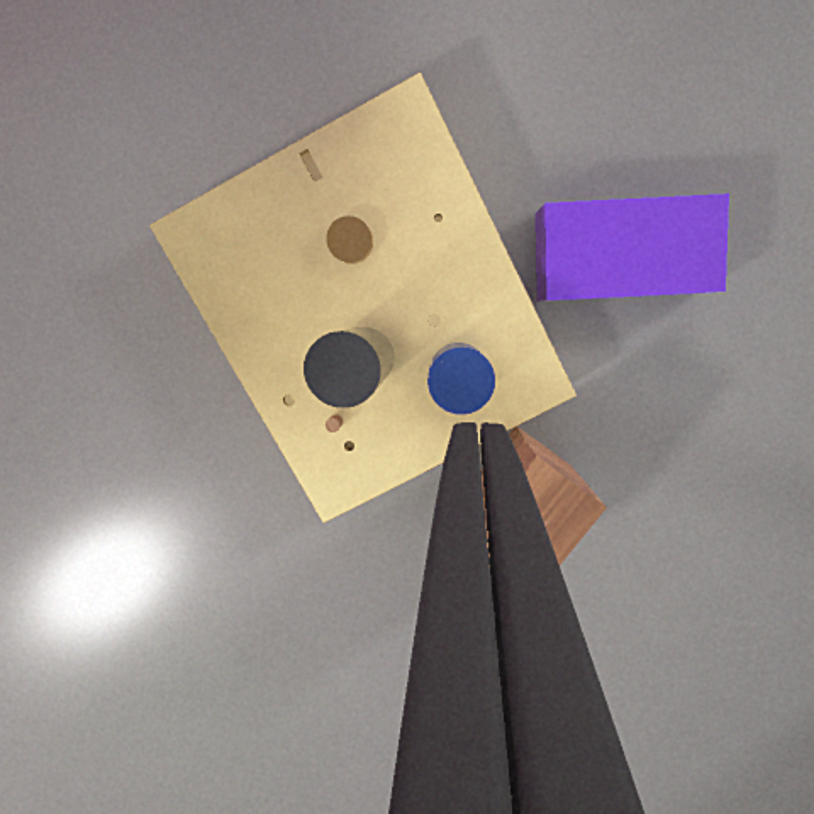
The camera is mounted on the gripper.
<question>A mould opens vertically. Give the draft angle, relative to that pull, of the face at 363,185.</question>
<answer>90°.</answer>
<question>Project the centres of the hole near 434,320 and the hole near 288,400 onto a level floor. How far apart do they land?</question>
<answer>86 mm.</answer>
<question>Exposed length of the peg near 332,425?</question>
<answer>10 mm.</answer>
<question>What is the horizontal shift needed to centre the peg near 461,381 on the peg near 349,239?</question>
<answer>85 mm.</answer>
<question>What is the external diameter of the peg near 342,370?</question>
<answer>31 mm.</answer>
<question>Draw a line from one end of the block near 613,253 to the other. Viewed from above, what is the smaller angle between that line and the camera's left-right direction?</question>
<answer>3°.</answer>
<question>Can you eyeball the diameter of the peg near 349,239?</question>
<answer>22 mm.</answer>
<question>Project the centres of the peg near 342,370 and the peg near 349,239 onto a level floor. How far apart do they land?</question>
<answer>58 mm.</answer>
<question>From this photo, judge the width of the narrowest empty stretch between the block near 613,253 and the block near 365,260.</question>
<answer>7 mm.</answer>
